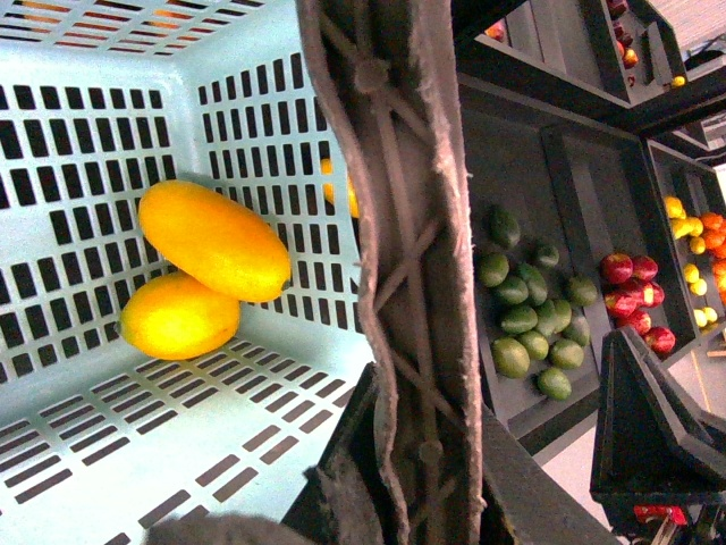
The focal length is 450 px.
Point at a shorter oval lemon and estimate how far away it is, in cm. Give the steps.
Pixel: (178, 316)
Edge pixels: (132, 297), (225, 343)
Size in pixels = √((225 − 132)² + (343 − 297)²) = 104 px
Real size ≈ 6.8 cm
Distance from the camera = focal length × real size / size in pixels = 450 × 6.8 / 104 = 29.4 cm
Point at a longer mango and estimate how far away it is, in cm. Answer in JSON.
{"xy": [217, 241], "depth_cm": 28.0}
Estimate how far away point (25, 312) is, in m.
0.273
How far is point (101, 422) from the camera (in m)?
0.259
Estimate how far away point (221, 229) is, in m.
0.283
